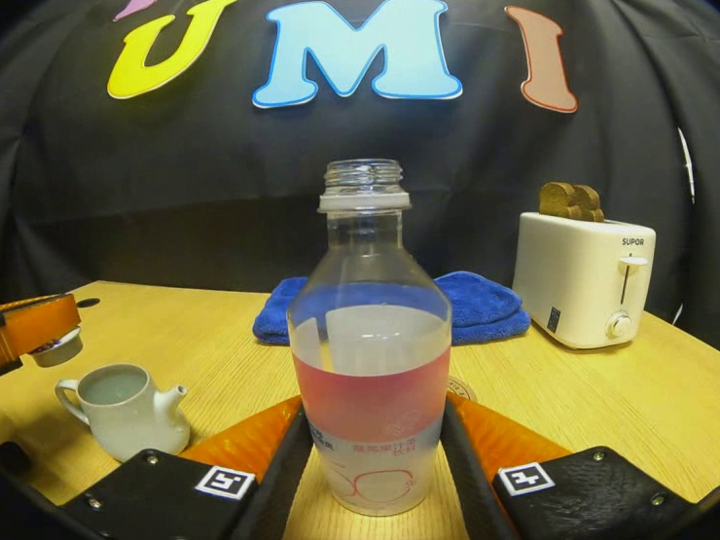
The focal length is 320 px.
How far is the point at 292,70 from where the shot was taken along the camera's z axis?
424mm

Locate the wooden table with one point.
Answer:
(673, 401)

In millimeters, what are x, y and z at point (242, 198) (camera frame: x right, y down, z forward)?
(-199, -137, 483)

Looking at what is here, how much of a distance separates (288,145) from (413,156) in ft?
0.67

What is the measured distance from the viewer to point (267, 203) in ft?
1.59

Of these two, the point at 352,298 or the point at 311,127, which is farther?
the point at 311,127

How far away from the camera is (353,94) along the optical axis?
43.6 cm

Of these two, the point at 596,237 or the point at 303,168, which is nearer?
the point at 596,237

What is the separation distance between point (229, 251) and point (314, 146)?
0.829 feet

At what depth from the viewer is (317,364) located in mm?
86

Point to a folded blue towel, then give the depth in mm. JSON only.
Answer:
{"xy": [488, 305], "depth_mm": 355}

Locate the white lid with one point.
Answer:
[59,348]

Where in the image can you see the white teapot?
(123, 408)

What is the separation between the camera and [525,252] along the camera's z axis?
39.7 centimetres

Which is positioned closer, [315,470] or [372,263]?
[372,263]

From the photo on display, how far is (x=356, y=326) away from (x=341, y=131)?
458 millimetres

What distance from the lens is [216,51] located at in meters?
0.41

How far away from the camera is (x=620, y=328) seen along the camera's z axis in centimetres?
24.3

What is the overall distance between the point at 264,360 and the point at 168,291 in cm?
35.6

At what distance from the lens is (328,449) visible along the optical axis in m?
0.10

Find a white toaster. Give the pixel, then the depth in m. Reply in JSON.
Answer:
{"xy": [585, 290], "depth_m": 0.260}

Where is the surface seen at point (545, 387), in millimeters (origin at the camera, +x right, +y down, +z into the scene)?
(173, 127, 232)
